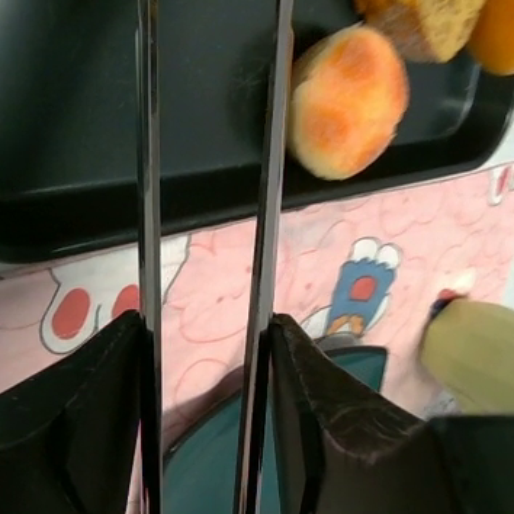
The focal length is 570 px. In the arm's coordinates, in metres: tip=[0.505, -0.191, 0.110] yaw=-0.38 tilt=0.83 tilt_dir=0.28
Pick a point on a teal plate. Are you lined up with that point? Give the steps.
Teal plate: pixel (201, 459)
Where the gripper would land if it went straight down: (84, 249)
Gap right in the picture ~ 0.049 m
Gap up in the picture ~ -0.125 m
Picture right, in the arm's axes = (cos(yaw), sin(yaw)) = (cos(-0.38), sin(-0.38)) = (0.929, -0.371)
Picture up, in the arm's axes = (-sin(yaw), cos(yaw)) = (0.371, 0.929)
Move = gap right * picture right + gap up * picture up = 0.049 * (0.929, -0.371) + (-0.125) * (0.371, 0.929) = (-0.001, -0.134) m
Goal = tip + move = (0.505, -0.191) + (-0.001, -0.134) = (0.504, -0.325) m
Length of the move = sqrt((-0.001)**2 + (-0.134)**2) = 0.134 m
Lined up (within 0.02 m)? 0.134 >= 0.02, so no
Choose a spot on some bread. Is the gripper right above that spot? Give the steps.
Bread: pixel (349, 99)
Where the gripper would land if it went straight down: (84, 249)
Gap right in the picture ~ 0.116 m
Gap up in the picture ~ 0.041 m
Picture right, in the arm's axes = (cos(yaw), sin(yaw)) = (cos(-0.38), sin(-0.38)) = (0.929, -0.371)
Picture up, in the arm's axes = (-sin(yaw), cos(yaw)) = (0.371, 0.929)
Move = gap right * picture right + gap up * picture up = 0.116 * (0.929, -0.371) + 0.041 * (0.371, 0.929) = (0.123, -0.005) m
Goal = tip + move = (0.505, -0.191) + (0.123, -0.005) = (0.628, -0.196) m
Length of the move = sqrt(0.123**2 + (-0.005)**2) = 0.123 m
Lined up (within 0.02 m)? 0.123 >= 0.02, so no
